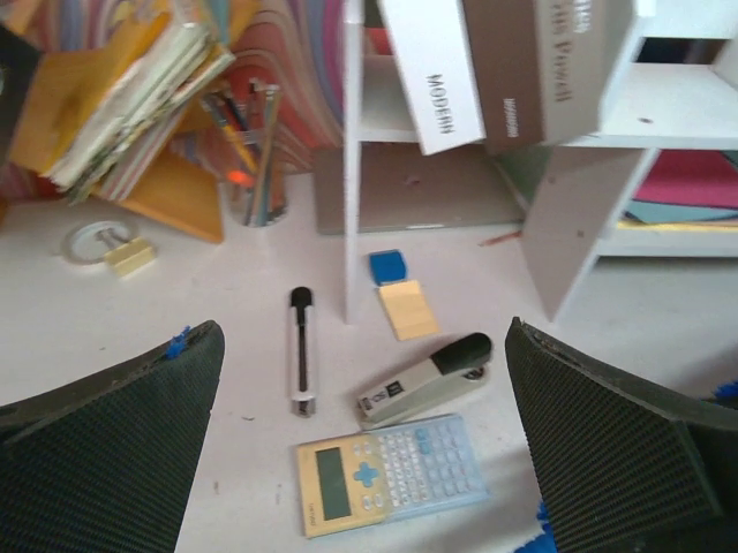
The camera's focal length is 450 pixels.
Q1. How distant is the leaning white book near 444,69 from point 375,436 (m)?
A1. roughly 0.315 m

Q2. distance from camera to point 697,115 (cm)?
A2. 39.1 cm.

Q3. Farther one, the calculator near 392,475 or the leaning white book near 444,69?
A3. The calculator is more distant.

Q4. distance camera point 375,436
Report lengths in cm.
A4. Approximately 42.3 cm.

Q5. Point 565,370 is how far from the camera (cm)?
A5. The camera is 10.2 cm from point 565,370.

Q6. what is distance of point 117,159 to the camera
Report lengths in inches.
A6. Depth: 17.4 in.

